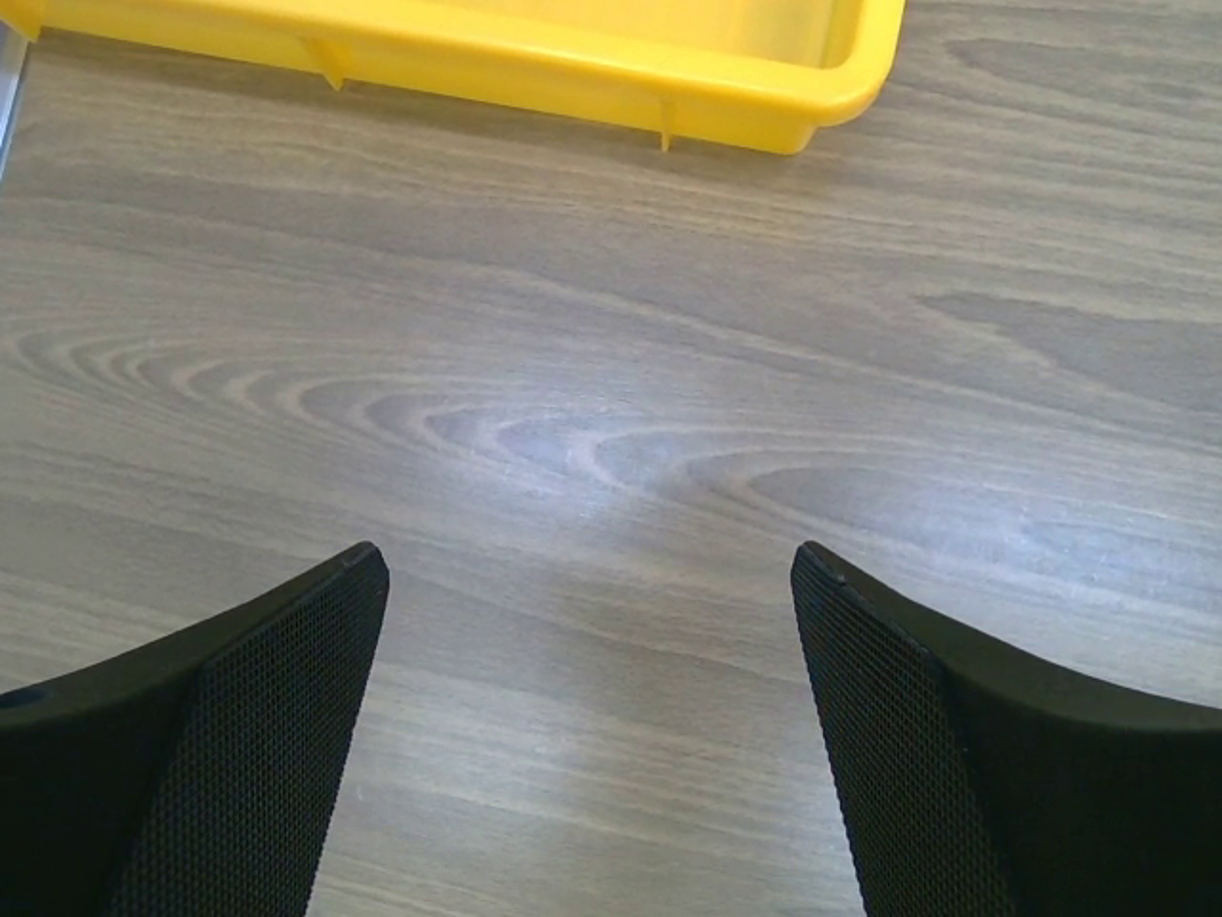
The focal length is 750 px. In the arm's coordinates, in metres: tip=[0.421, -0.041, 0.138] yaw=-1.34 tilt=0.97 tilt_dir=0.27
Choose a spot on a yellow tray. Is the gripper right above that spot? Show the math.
Yellow tray: at (753, 75)
Spot straight below the gripper: (616, 551)
Error right in the image ≈ 0.043 m
Error up in the image ≈ 0.135 m
Image right, in the arm's axes = (cos(yaw), sin(yaw)) = (cos(-1.34), sin(-1.34)) = (0.229, -0.973)
Image up, in the arm's axes = (-sin(yaw), cos(yaw)) = (0.973, 0.229)
Move = error right · image right + error up · image up = 0.043 · (0.229, -0.973) + 0.135 · (0.973, 0.229) = (0.141, -0.011) m
Goal = tip + move = (0.421, -0.041) + (0.141, -0.011) = (0.562, -0.052) m
Length of the move = √(0.141² + (-0.011)²) = 0.141 m
Lined up (within 0.02 m)? 0.141 ≥ 0.02, so no
